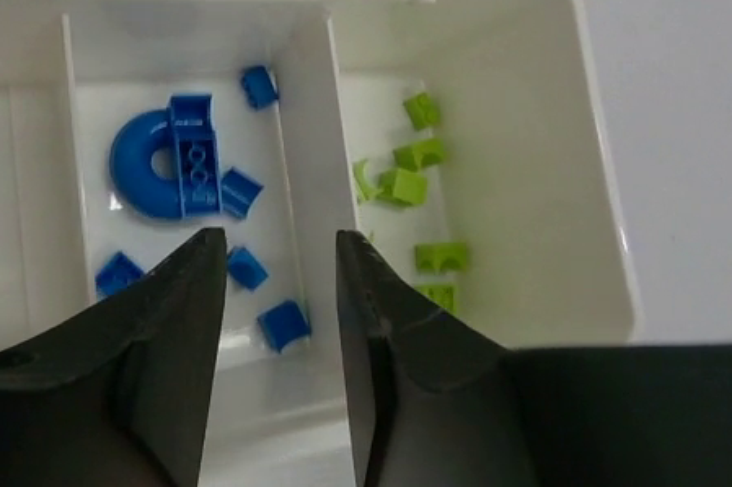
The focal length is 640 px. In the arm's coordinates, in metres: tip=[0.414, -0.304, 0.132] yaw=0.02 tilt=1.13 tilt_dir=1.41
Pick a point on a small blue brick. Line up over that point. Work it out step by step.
Small blue brick: pixel (282, 323)
Spot straight below the gripper: (196, 271)
Error right in the image ≈ 0.035 m
Error up in the image ≈ -0.022 m
Image right, in the arm's axes = (cos(yaw), sin(yaw)) = (cos(0.02), sin(0.02)) = (1.000, 0.020)
Image up, in the arm's axes = (-sin(yaw), cos(yaw)) = (-0.020, 1.000)
Move = error right * image right + error up * image up = 0.035 * (1.000, 0.020) + (-0.022) * (-0.020, 1.000) = (0.035, -0.021) m
New position = tip + move = (0.414, -0.304) + (0.035, -0.021) = (0.449, -0.325) m
Length of the move = sqrt(0.035^2 + (-0.021)^2) = 0.041 m
Lined up before the move (within 0.02 m)? 0.041 >= 0.02, so no
